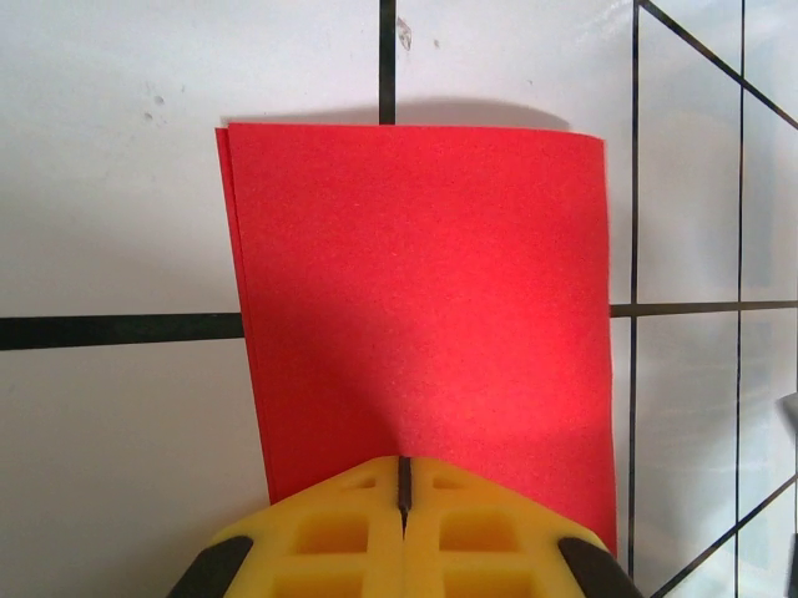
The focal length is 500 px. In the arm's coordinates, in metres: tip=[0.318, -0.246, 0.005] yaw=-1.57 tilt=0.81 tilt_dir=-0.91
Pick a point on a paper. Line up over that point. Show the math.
Paper: at (424, 287)
Spot straight below the gripper: (393, 476)
Offset right in the picture ≈ 0.002 m
Offset up in the picture ≈ 0.037 m
Picture right, in the arm's axes = (cos(yaw), sin(yaw)) = (cos(-1.57), sin(-1.57)) = (0.001, -1.000)
Picture up, in the arm's axes = (-sin(yaw), cos(yaw)) = (1.000, 0.001)
Move = offset right × picture right + offset up × picture up = 0.002 × (0.001, -1.000) + 0.037 × (1.000, 0.001) = (0.037, -0.002) m
Target = tip + move = (0.318, -0.246) + (0.037, -0.002) = (0.355, -0.248) m
Length of the move = √(0.037² + (-0.002)²) = 0.037 m
Lined up before the move (within 0.02 m)? 0.037 ≥ 0.02, so no
